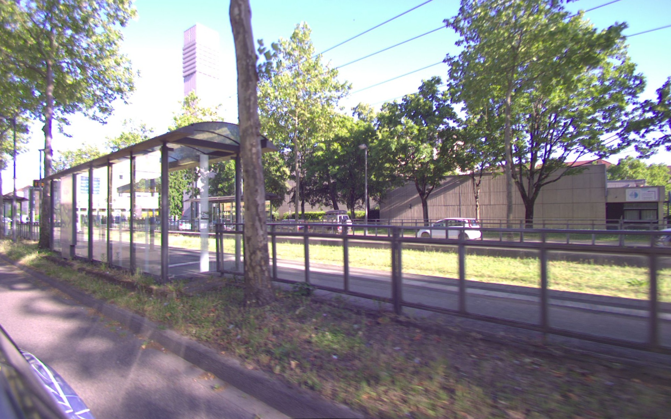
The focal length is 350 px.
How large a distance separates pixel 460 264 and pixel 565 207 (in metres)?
28.6

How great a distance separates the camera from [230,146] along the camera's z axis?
261 inches

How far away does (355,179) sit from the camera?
40.9m

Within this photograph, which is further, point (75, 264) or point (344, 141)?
point (344, 141)

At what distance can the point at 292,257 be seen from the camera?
12.2 m

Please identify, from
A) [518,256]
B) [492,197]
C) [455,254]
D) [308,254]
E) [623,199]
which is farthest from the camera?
[492,197]

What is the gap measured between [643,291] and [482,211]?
32.1 m

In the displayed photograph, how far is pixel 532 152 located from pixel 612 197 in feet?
26.4

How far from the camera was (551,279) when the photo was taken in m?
7.17

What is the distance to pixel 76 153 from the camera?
148 ft

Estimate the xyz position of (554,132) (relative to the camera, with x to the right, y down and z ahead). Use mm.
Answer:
(17187, -5683, 26751)

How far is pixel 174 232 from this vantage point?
102 ft

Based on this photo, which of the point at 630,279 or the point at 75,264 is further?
the point at 75,264

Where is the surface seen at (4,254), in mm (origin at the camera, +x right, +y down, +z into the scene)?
(-12509, 1731, 13366)

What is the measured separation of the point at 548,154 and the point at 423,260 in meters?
21.6

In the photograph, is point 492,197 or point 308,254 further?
point 492,197

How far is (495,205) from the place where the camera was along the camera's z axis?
3579 centimetres

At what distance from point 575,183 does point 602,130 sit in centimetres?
797

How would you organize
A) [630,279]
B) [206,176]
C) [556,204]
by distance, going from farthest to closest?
1. [556,204]
2. [630,279]
3. [206,176]

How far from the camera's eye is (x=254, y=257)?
473 inches

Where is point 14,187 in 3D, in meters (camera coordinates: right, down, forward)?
(-15.05, -0.98, 16.61)

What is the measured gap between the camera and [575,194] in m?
31.6

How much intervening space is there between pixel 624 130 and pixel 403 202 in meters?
23.2
